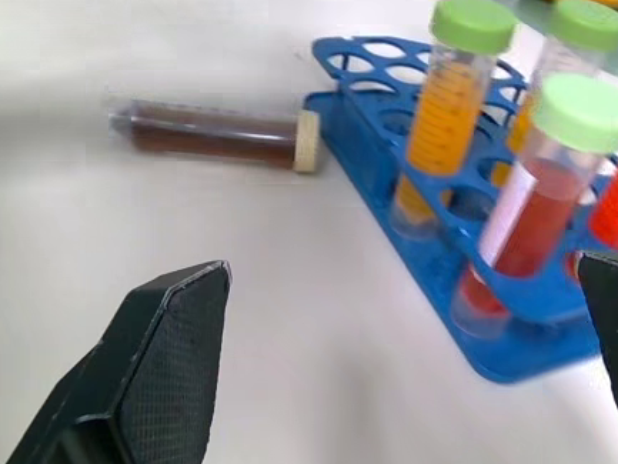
est. distance the dark brown tube near (210, 133) to pixel (194, 286):
23cm.
more remote of the dark brown tube near (210, 133) and pixel (194, 286):
The dark brown tube near (210, 133).
camera range to pixel (468, 446):
20cm.
d(pixel (594, 36), pixel (603, 230)):
8cm.
pixel (323, 204) camera distance:
31cm.
distance camera to pixel (594, 36):
24cm.
